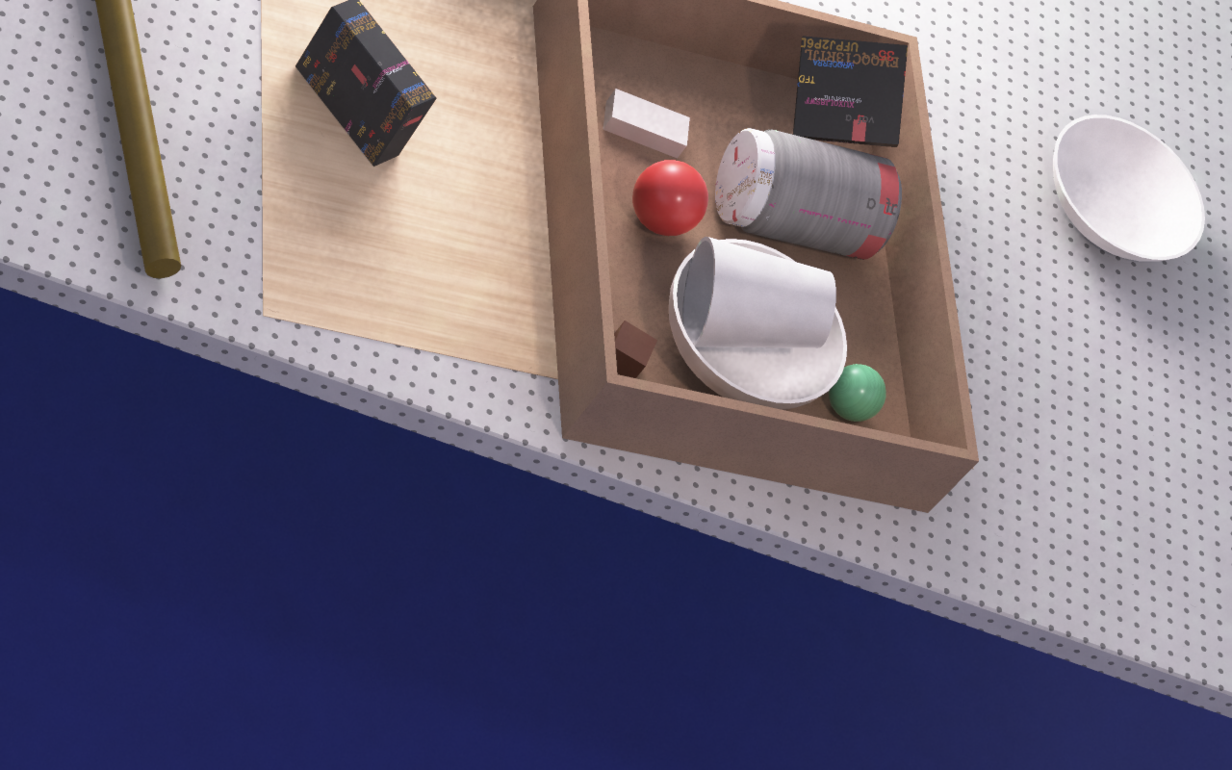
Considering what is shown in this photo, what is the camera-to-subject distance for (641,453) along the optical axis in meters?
2.52

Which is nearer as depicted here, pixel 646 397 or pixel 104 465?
pixel 646 397

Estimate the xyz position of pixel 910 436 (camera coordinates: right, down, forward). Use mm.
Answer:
(221, 39, 2640)

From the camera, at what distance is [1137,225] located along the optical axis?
2883 millimetres

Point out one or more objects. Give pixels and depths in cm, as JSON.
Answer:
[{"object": "box", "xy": [850, 91], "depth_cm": 266.6}, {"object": "cube", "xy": [632, 349], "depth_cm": 252.6}]

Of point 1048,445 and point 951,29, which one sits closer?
point 1048,445

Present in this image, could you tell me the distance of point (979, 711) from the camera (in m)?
3.35

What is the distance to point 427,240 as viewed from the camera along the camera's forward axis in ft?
8.33

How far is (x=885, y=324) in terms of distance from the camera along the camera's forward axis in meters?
2.69

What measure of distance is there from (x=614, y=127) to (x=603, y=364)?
0.933 ft

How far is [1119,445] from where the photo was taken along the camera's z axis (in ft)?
8.99

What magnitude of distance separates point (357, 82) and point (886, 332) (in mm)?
460

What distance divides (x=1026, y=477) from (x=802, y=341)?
24.1 centimetres

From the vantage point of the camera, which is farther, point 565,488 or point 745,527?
point 565,488

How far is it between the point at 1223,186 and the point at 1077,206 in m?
0.17

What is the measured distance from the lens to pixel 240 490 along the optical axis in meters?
3.11

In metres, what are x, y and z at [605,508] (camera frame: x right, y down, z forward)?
(-0.009, 0.116, 3.283)

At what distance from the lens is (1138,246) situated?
2.87m
